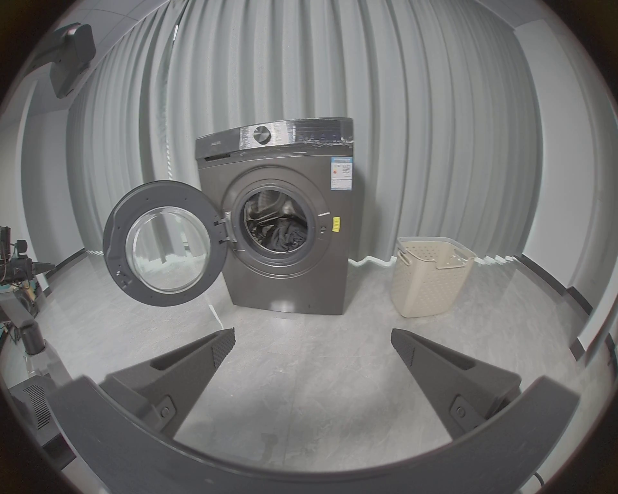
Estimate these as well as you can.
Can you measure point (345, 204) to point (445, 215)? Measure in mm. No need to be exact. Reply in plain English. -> Point (445, 215) lies at a distance from point (345, 204) of about 1037 mm.
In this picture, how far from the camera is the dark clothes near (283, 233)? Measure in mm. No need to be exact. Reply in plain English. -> Along the camera's viewing axis, the dark clothes near (283, 233) are 765 mm out.
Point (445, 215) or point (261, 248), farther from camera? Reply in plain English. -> Given point (445, 215) and point (261, 248), the farther one from the lens is point (445, 215).
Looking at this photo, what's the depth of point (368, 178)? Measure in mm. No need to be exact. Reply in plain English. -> By my estimate, point (368, 178) is 1000 mm from the camera.
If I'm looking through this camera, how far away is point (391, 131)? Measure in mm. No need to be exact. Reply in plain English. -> The picture puts point (391, 131) at a depth of 874 mm.
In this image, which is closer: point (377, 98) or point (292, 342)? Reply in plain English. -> The nearer to the camera, of point (377, 98) and point (292, 342), is point (292, 342).
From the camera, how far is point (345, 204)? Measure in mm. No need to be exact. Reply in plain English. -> The camera is separated from point (345, 204) by 561 mm.
